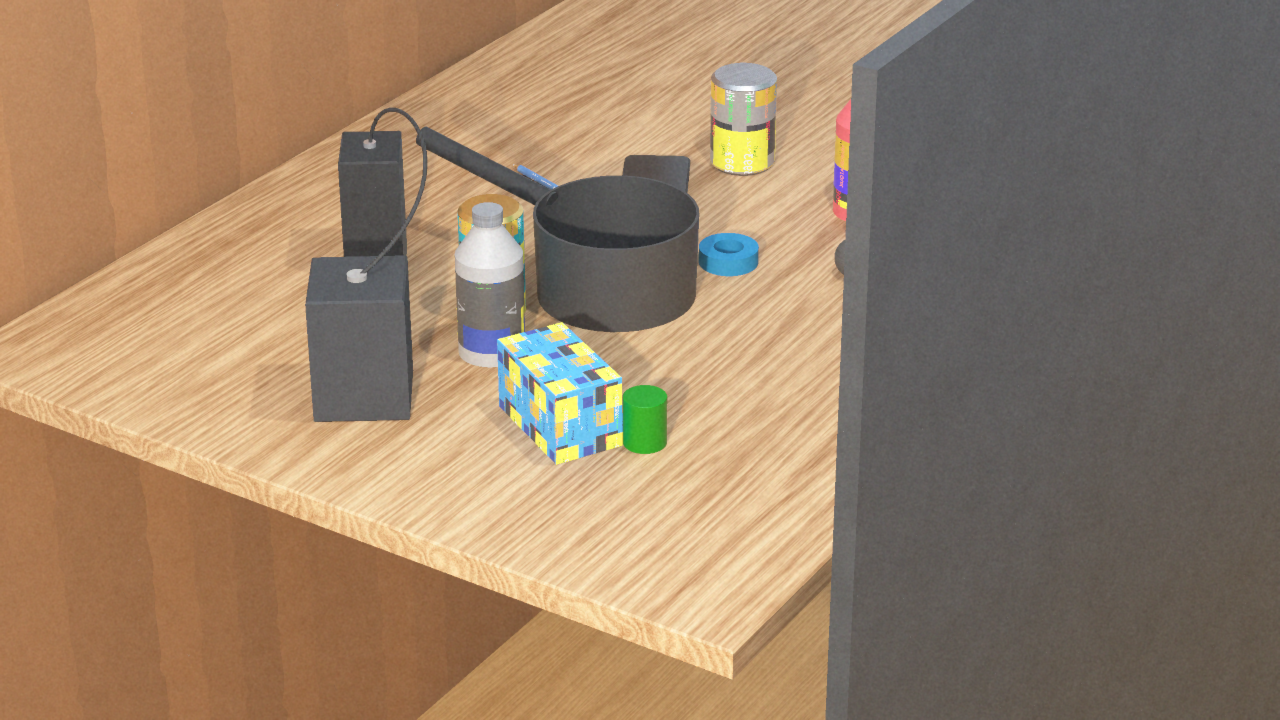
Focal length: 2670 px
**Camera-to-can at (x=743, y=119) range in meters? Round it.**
3.0

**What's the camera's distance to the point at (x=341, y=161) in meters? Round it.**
2.7

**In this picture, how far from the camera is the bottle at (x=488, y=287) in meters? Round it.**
2.6

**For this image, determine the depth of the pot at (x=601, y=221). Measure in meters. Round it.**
2.8

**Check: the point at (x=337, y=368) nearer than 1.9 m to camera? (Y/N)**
N

